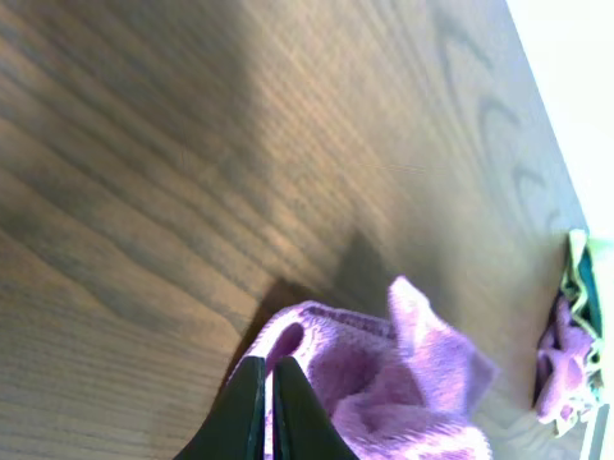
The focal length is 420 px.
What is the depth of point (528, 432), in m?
0.54
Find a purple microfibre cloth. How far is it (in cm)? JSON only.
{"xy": [564, 345], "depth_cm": 50.7}
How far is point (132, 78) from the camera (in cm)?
14.5
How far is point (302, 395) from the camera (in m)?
0.07
